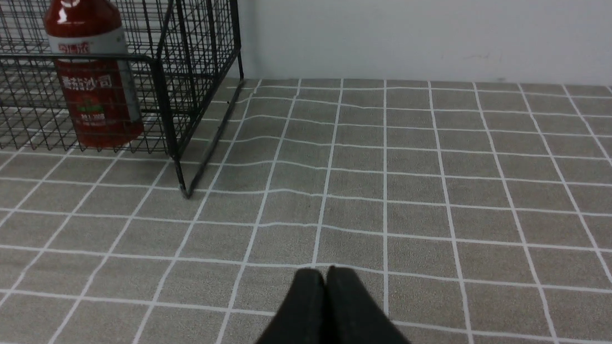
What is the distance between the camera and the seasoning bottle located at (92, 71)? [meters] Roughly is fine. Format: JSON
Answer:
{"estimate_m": 0.38}
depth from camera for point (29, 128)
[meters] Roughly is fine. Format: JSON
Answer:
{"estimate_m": 0.48}
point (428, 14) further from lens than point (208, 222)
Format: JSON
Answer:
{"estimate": true}
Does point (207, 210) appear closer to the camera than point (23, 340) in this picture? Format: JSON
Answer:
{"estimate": false}
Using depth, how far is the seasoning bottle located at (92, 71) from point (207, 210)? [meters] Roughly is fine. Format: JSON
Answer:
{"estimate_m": 0.14}
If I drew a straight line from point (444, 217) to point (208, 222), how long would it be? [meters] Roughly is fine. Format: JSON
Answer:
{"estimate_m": 0.18}
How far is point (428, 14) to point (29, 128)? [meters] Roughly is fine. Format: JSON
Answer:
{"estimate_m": 0.42}
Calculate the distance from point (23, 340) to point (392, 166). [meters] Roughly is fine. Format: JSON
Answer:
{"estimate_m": 0.30}
